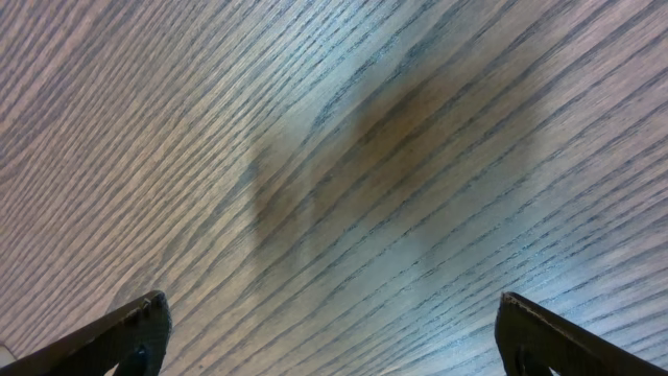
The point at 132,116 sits 0.153 m from the camera.
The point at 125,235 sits 0.174 m from the camera.
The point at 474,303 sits 0.148 m from the camera.
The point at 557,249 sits 0.135 m from the camera.
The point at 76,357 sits 0.062 m from the camera.
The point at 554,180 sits 0.127 m from the camera.
